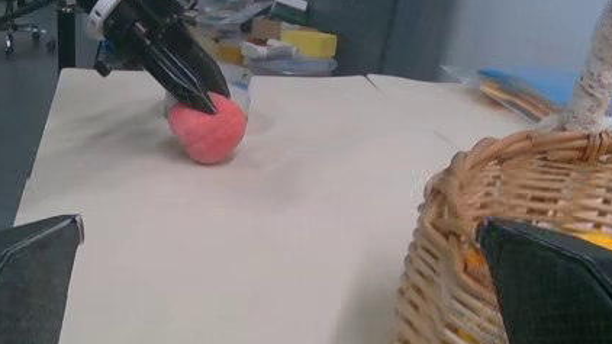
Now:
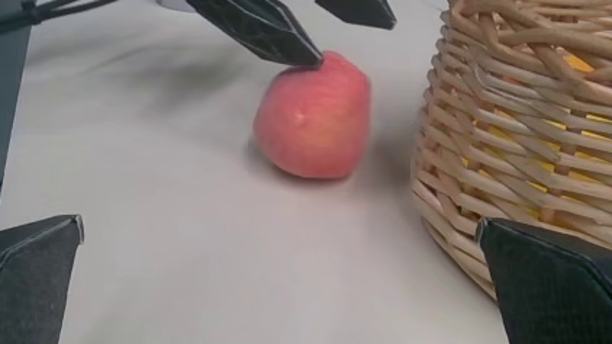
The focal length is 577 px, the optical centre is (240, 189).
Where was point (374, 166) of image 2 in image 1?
[351, 334]
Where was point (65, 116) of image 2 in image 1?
hidden
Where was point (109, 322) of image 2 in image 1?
out of view
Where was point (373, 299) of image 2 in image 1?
out of view
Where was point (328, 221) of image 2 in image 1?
out of view
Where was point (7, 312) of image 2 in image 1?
on the gripper
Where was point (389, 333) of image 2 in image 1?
out of view
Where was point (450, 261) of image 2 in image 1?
out of view
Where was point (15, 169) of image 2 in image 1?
out of view
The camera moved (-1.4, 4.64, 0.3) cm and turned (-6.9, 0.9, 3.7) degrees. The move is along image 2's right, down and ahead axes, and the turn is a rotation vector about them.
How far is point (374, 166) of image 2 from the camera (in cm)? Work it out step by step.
Same point in image 1: (351, 334)
Lens distortion: small
Corrected for the turn = (351, 334) rotated by (6.9, -0.9, -3.7) degrees = (346, 255)
Shift in y = 255 - 166 = 89 px
Pixels from centre = 255 - 189 = 66 px
Depth = (focal length * move down - pixels from centre * move ahead) / shift = (577 * 4.64 - 66 * 0.3) / 89 = (2677.28 - 19.8) / 89 = 2657.48 / 89 = 29.9 cm
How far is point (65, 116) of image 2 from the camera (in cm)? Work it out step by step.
Same point in image 1: hidden, so can't triangulate
Estimated depth ≈ 33.4 cm
